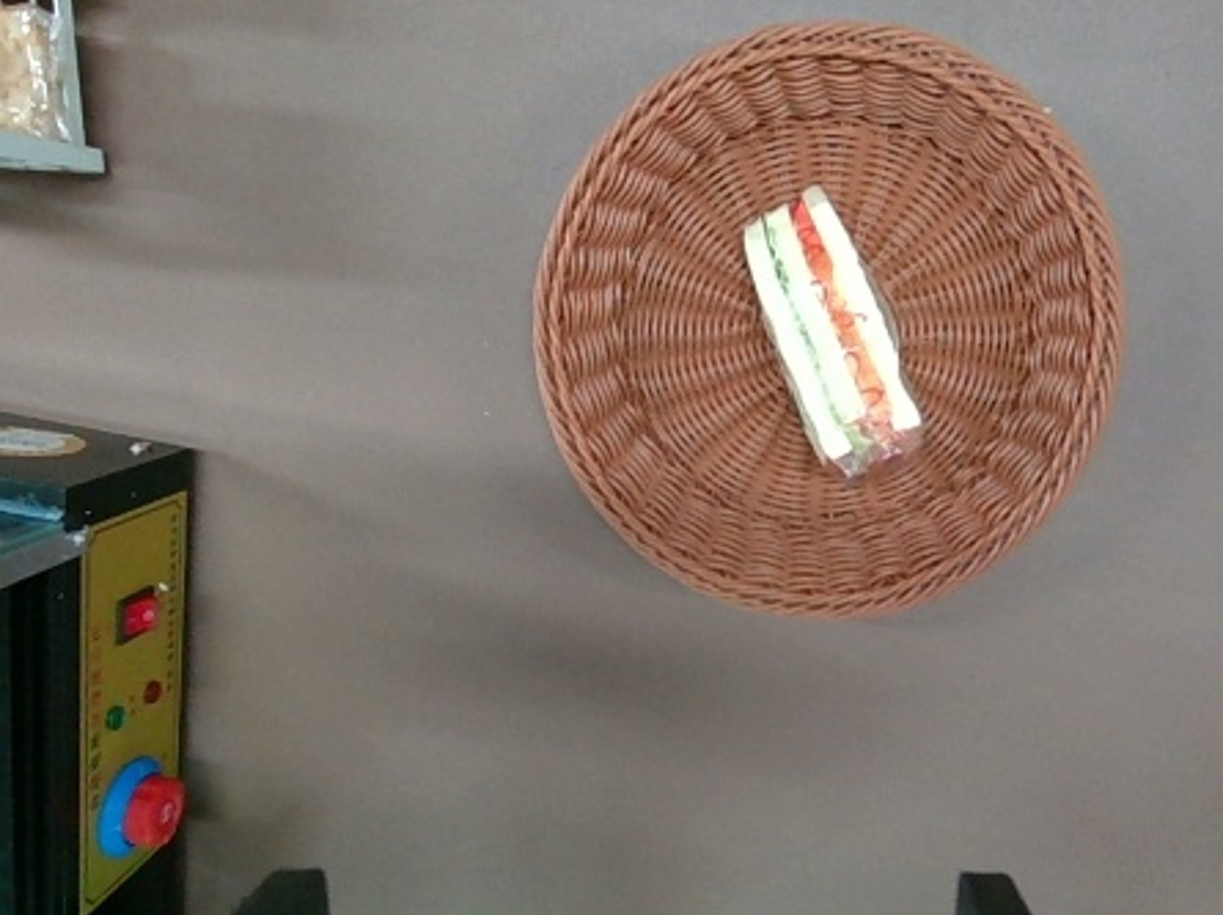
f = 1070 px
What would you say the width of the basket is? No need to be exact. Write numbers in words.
Twenty-nine centimetres.

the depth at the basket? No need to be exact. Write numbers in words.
Sixty centimetres.

